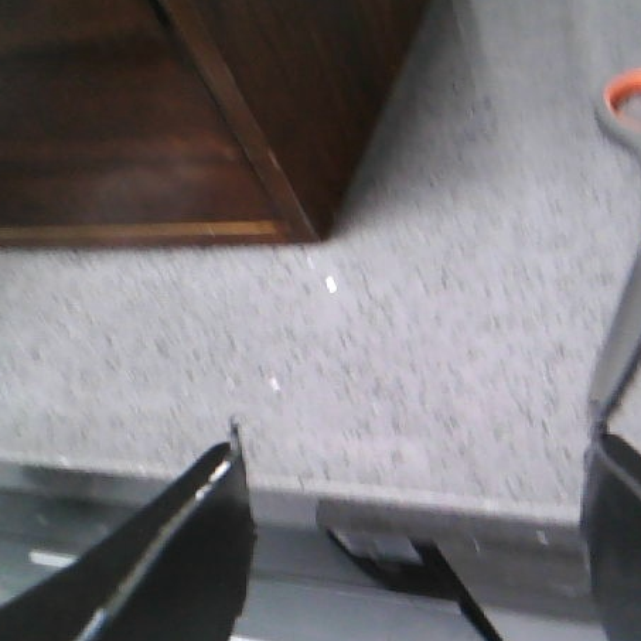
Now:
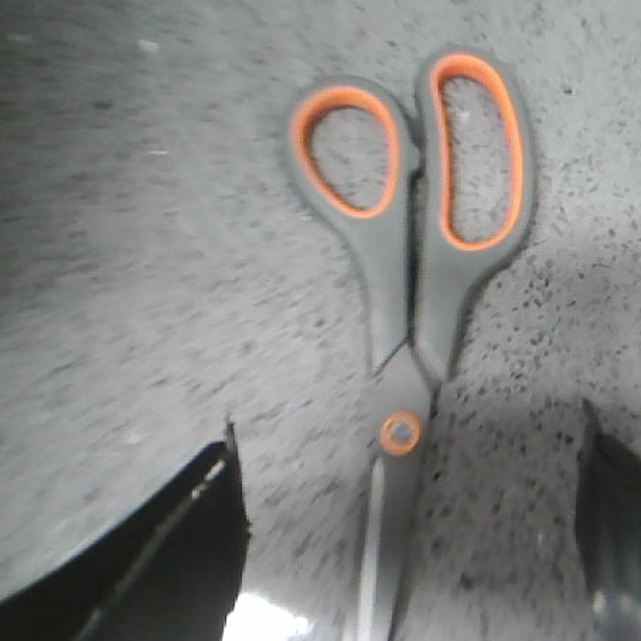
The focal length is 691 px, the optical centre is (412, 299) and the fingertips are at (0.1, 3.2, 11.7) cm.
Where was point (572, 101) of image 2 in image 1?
out of view
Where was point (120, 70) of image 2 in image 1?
[498, 85]
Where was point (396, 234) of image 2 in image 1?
out of view
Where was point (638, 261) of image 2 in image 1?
out of view
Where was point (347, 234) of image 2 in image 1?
[634, 144]
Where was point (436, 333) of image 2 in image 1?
out of view
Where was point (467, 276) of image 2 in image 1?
out of view
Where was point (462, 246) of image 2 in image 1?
out of view
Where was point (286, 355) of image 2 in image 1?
[582, 211]
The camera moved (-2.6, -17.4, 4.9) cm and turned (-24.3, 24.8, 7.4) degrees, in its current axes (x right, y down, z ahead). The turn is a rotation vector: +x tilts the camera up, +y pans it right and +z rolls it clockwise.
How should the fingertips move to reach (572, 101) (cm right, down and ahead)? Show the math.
Match in image 1: out of view, so can't triangulate
Estimated depth: about 23.0 cm
Right of the camera = (x - centre x) * depth / focal length = (572 - 412) * 23.0 / 691 = 5.3 cm
Down from the camera = (y - centre y) * depth / focal length = (101 - 299) * 23.0 / 691 = -6.6 cm
From the fingertips = (right, down, depth) - fingertips = (5.3, -6.6, 23.0) - (0.1, 3.2, 11.7) = (5.2, -9.8, 11.3) cm
Would closing now pinch that exact spot? no
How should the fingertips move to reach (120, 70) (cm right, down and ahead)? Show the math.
Match in image 1: (498, 85)
Lens distortion: small
With the camera's turn undone = (498, 85) rotated by (24.3, -24.8, -7.4) degrees = (103, -335)
Parallax in y = -335 - 70 = -405 px
Pixels from centre = -335 - 299 = -634 px
Depth = (focal length * move down - pixels from centre * move ahead) / parallax = (691 * (-17.4) - (-634) * 4.9) / (-405) = (-12023.4 - (-3106.6)) / (-405) = -8916.8 / (-405) = 22.0 cm
Right of the camera = (x - centre x) * depth / focal length = (120 - 412) * 22.0 / 691 = -9.3 cm
Down from the camera = (y - centre y) * depth / focal length = (70 - 299) * 22.0 / 691 = -7.3 cm
From the fingertips = (right, down, depth) - fingertips = (-9.3, -7.3, 22.0) - (0.1, 3.2, 11.7) = (-9.4, -10.5, 10.3) cm
Would closing now pinch that exact spot? no
